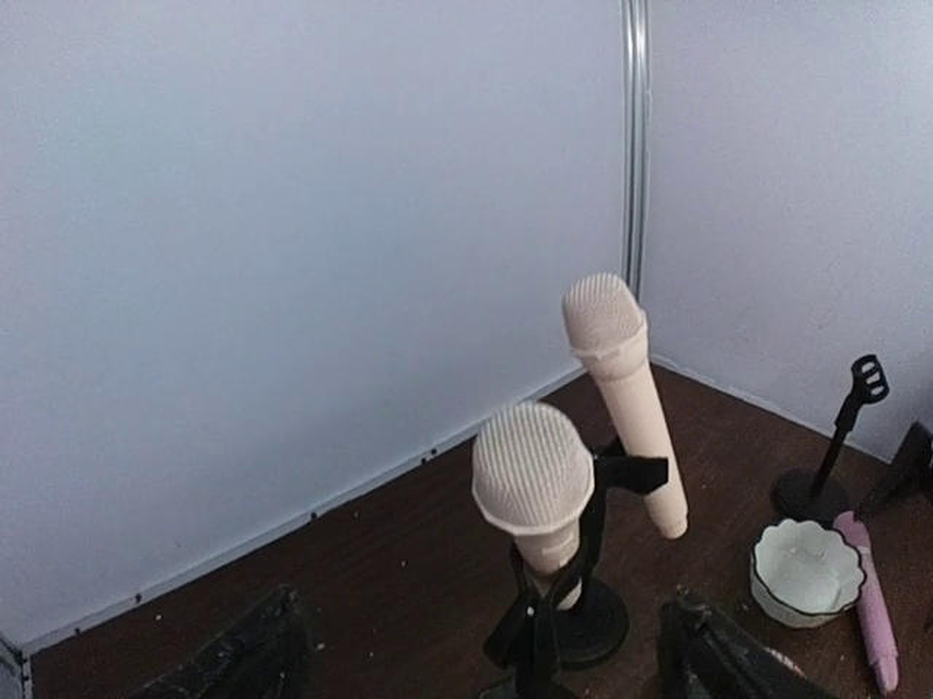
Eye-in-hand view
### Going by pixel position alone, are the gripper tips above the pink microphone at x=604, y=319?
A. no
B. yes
A. no

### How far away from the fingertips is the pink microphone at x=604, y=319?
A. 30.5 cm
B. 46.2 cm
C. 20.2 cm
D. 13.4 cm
C. 20.2 cm

